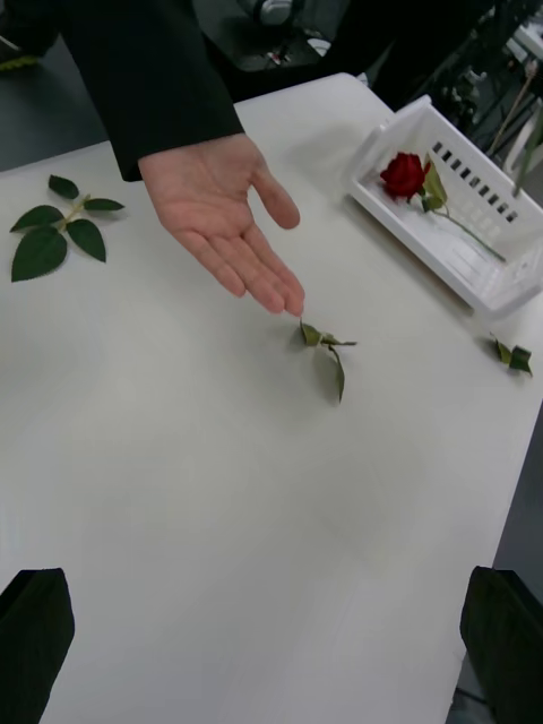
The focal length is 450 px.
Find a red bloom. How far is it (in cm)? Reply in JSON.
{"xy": [404, 174], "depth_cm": 77.7}
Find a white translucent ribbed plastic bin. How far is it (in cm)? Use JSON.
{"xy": [475, 192], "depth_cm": 87.0}
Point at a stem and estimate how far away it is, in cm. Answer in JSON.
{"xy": [447, 215], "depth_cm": 86.7}
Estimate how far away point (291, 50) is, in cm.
223.3
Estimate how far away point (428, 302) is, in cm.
72.5
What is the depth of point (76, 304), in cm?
45.5
